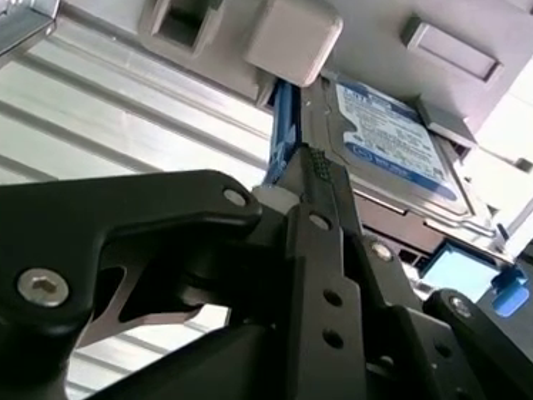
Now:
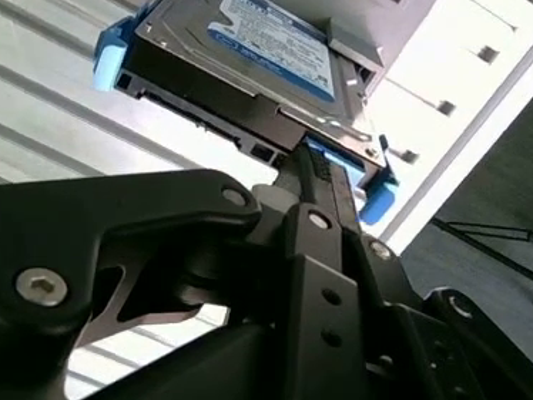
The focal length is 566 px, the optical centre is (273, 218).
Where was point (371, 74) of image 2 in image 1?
[466, 150]
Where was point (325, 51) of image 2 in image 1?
[426, 134]
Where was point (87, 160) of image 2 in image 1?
hidden
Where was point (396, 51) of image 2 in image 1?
[481, 121]
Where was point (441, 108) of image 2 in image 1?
[519, 165]
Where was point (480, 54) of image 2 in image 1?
out of view
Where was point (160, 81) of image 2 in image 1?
hidden
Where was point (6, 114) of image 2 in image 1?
hidden
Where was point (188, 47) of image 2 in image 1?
hidden
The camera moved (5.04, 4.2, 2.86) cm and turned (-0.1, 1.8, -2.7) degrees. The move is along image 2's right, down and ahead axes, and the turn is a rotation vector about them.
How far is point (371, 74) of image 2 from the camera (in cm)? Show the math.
In image 1: (466, 150)
Lens distortion: small
Corrected for the turn = (466, 150) rotated by (0.1, -1.8, 2.7) degrees = (449, 158)
Shift in y = 158 - 74 = 84 px
Pixels from centre = 158 - 218 = -60 px
Depth = (focal length * move down - pixels from centre * move ahead) / shift = (566 * 4.2 - (-60) * 2.86) / 84 = (2377.2 - (-171.6)) / 84 = 2548.8 / 84 = 30.3 cm
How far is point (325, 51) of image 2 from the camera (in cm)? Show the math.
In image 1: (426, 134)
Lens distortion: small
Corrected for the turn = (426, 134) rotated by (0.1, -1.8, 2.7) degrees = (411, 140)
Shift in y = 140 - 51 = 89 px
Pixels from centre = 140 - 218 = -78 px
Depth = (focal length * move down - pixels from centre * move ahead) / shift = (566 * 4.2 - (-78) * 2.86) / 89 = (2377.2 - (-223.08)) / 89 = 2600.28 / 89 = 29.2 cm
